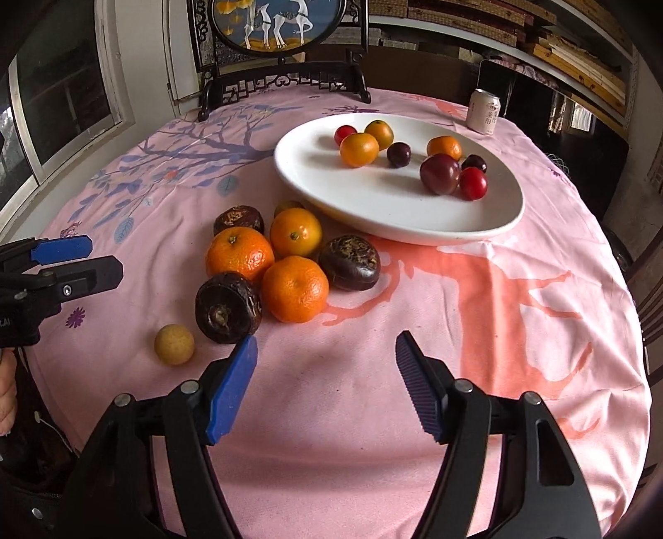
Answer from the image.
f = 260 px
How far is the surface at (143, 299) from me, looking through this camera?
=> 155 mm.
In the actual world, the surface at (364, 263) is how far from the surface at (374, 345)?
=> 48 mm.
Locate the drink can and estimate the distance from the camera (millimetres). Write 'NOT_FOUND' for anything that's not in the picture.
=> (484, 111), 349 mm
At which pixel can you see the black stand, and how far away, in millimetres? Write 'NOT_FOUND' for anything that's not in the picture.
=> (286, 74), 456 mm
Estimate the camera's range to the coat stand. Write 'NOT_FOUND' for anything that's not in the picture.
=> NOT_FOUND
what is distance of the small yellow fruit at (174, 345) to the camera
Write 'NOT_FOUND' for anything that's not in the picture.
=> 116 mm.
